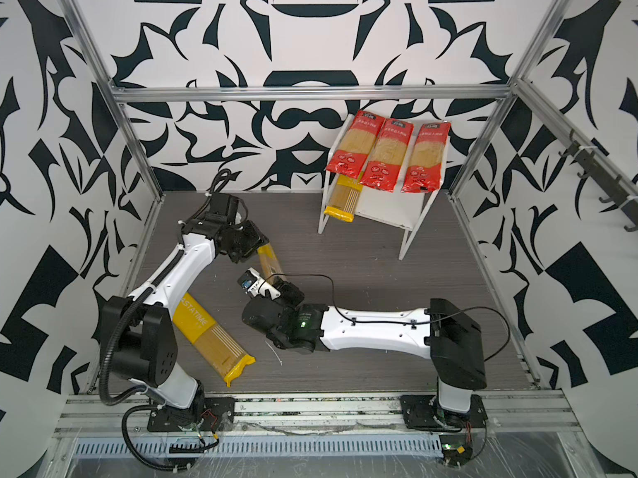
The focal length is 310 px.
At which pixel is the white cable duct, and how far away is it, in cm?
(411, 444), 72.0 cm
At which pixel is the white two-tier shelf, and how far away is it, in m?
(345, 198), 0.971 m
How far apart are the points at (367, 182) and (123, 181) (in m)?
0.81
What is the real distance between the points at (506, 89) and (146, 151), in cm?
120.4
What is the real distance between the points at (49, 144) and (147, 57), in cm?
36.6
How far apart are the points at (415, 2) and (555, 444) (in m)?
1.11
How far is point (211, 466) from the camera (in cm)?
68.8
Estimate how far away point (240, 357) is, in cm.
82.4
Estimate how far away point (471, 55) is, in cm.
89.6
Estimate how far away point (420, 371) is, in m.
0.83
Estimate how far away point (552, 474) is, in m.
0.68
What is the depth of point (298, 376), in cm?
81.1
